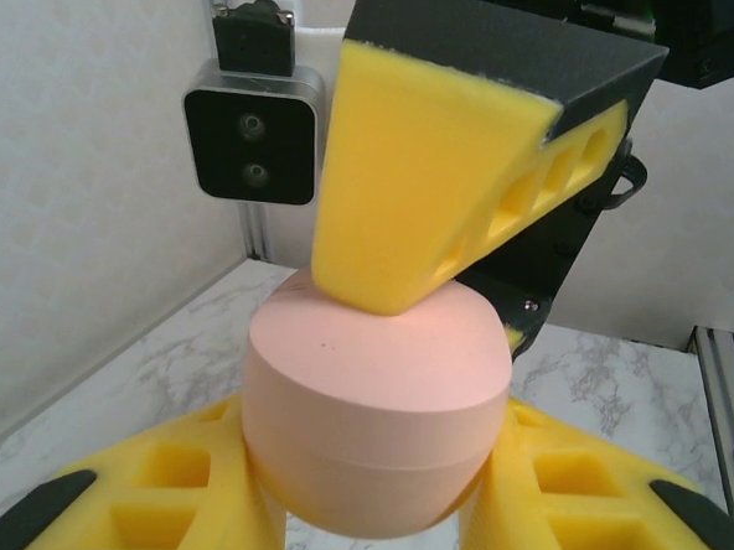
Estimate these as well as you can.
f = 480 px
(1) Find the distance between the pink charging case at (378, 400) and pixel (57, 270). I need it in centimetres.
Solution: About 64.4 centimetres
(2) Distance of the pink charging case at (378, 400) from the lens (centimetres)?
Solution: About 5.5 centimetres
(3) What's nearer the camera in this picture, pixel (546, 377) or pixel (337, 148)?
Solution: Pixel (337, 148)
